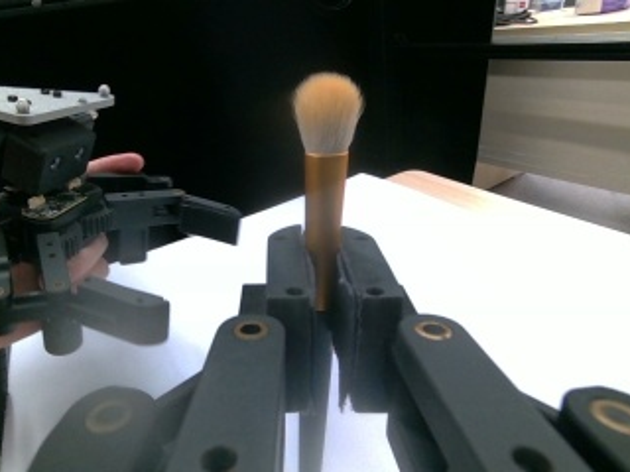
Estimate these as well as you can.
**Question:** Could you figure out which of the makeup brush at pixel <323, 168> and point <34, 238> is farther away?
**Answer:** Point <34, 238>.

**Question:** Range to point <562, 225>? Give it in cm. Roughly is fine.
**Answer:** Around 50 cm.

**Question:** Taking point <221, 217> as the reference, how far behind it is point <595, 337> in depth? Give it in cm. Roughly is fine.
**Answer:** Around 6 cm.

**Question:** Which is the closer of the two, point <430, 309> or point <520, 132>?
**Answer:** Point <430, 309>.

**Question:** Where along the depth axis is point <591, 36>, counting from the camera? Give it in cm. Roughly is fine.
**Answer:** Around 112 cm.

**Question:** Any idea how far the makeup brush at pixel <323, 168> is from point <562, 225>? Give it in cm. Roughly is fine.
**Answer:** Around 50 cm.

